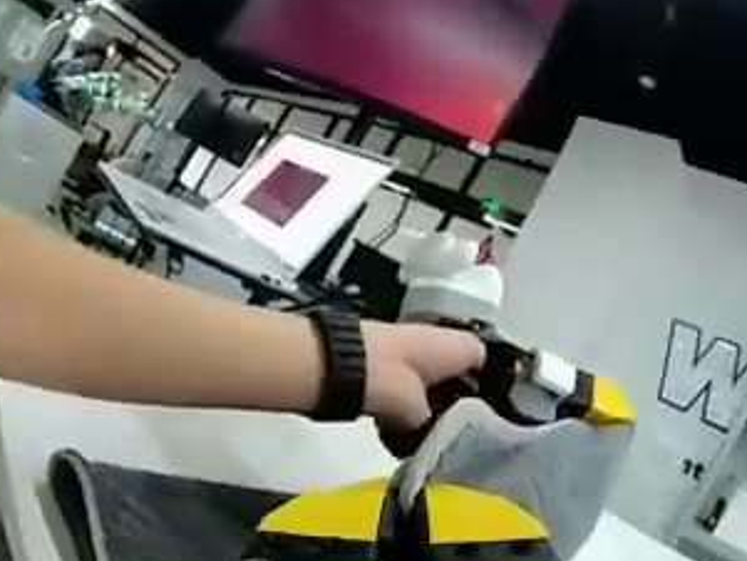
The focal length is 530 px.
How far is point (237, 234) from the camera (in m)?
0.84
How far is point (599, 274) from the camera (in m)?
2.88
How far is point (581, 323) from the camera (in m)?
2.83
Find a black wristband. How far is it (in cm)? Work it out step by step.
Position in the image: (341, 403)
Endpoints: (337, 421), (339, 311)
Apparent size = √((339 − 337)² + (421 − 311)²) = 110 px
Physical size ≈ 6.3 cm
Distance = focal length × physical size / apparent size = 530 × 6.3 / 110 = 30.4 cm
